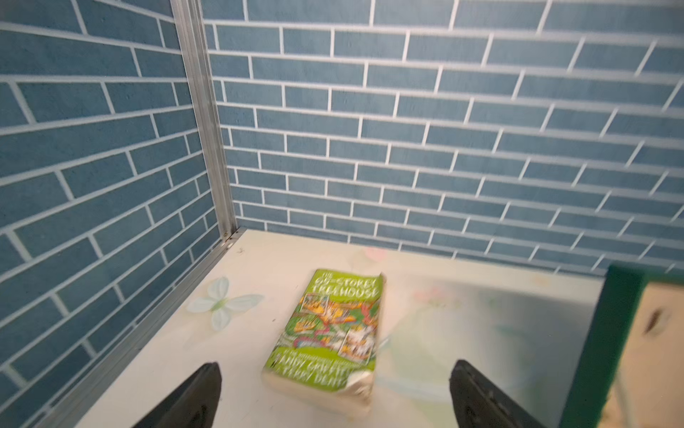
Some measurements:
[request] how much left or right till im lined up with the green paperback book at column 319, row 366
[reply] Left: 1.7 centimeters.
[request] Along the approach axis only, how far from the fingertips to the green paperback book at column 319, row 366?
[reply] Approx. 12.0 centimeters.
